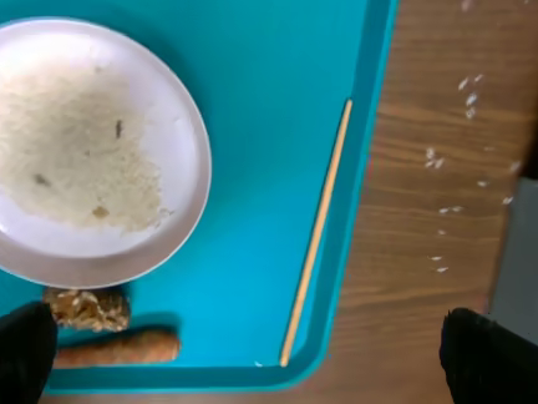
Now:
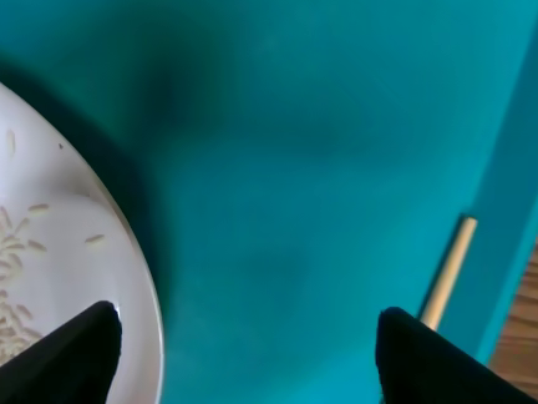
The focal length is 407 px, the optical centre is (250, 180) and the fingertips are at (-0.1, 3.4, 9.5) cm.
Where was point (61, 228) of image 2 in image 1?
[161, 114]
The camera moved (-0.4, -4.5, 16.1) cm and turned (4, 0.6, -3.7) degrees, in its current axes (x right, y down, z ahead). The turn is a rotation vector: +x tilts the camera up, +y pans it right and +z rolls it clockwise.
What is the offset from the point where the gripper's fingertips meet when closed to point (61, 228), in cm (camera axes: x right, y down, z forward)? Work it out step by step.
In image 1: (161, 114)
Lens distortion: small
With the camera's turn undone = (161, 114) rotated by (-4, -0.6, 3.7) degrees = (161, 137)
Shift in x = 161 − 61 = 100 px
Pixels from centre = 161 − 250 = -89 px
Depth = (focal length × move right − pixels from centre × move ahead) / shift = (407 × (-0.4) − (-89) × 16.1) / 100 = (-162.8 − (-1432.9)) / 100 = 1270.1 / 100 = 12.7 cm
Right of the camera = (x − centre x) × depth / focal length = (61 − 250) × 12.7 / 407 = -5.9 cm
Down from the camera = (y − centre y) × depth / focal length = (228 − 180) × 12.7 / 407 = 1.5 cm
Offset = (right, down, depth) − fingertips = (-5.9, 1.5, 12.7) − (-0.1, 3.4, 9.5) = (-5.8, -1.9, 3.2) cm
Between the fingers? no
